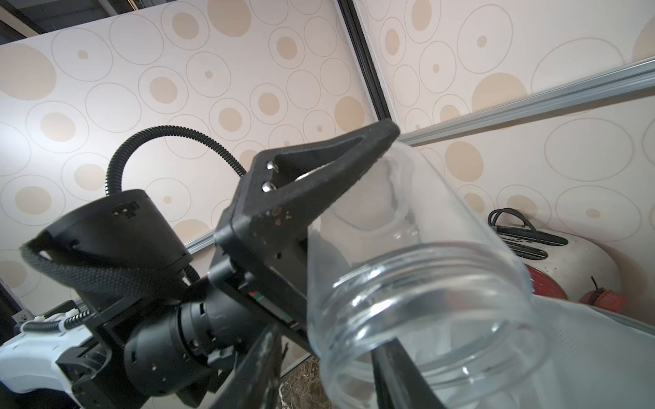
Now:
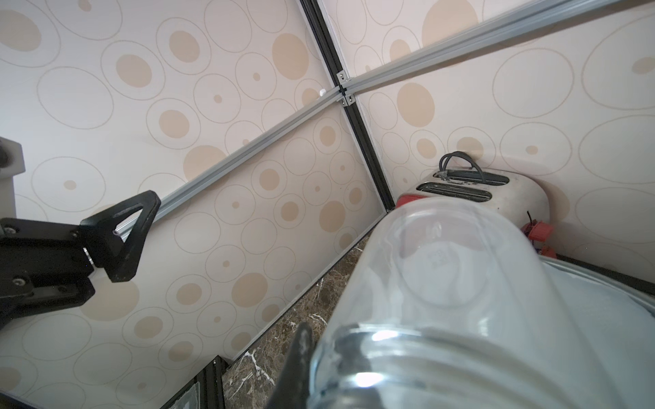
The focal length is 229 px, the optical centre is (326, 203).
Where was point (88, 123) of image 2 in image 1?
[191, 155]
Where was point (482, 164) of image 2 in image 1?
[536, 223]
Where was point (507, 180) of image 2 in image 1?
[565, 241]
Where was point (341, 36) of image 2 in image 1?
[395, 100]
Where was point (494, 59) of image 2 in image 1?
[545, 125]
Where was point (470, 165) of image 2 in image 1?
[522, 222]
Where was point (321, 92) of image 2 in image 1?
hidden
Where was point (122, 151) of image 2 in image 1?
[209, 178]
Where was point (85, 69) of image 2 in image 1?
[198, 116]
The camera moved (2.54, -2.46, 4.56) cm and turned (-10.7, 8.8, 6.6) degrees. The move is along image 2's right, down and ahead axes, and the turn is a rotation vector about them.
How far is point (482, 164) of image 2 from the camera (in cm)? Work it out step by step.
In image 1: (536, 223)
Lens distortion: small
With the camera's turn undone = (536, 223) rotated by (10.7, -8.8, -6.6) degrees = (479, 160)
Parallax in y = 160 - 164 = -4 px, too small to triangulate
Depth ≈ 51.0 cm
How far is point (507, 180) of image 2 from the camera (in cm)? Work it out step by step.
In image 1: (565, 241)
Lens distortion: small
With the camera's turn undone = (565, 241) rotated by (10.7, -8.8, -6.6) degrees = (501, 174)
Parallax in x = 501 - 507 = -6 px, too small to triangulate
Depth ≈ 43.2 cm
